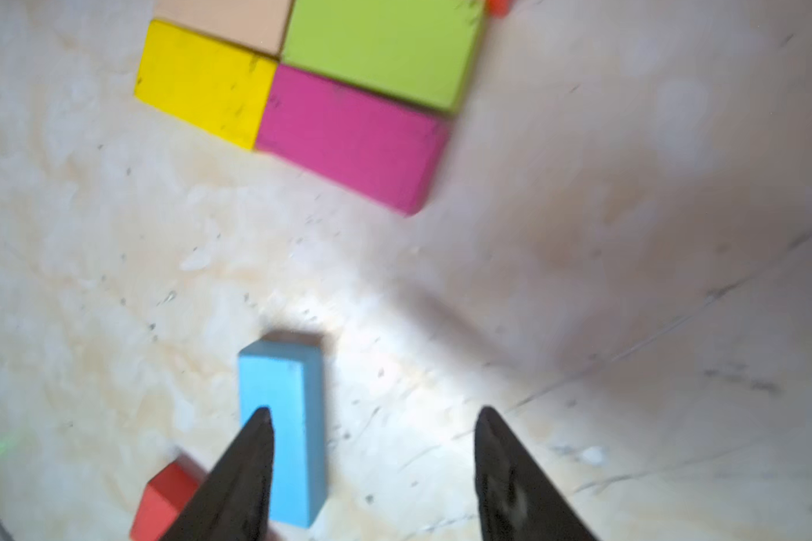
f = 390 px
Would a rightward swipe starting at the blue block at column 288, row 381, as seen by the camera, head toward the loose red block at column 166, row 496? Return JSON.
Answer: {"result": "no"}
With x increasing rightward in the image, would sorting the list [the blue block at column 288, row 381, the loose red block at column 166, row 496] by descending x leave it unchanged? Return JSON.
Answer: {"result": "yes"}
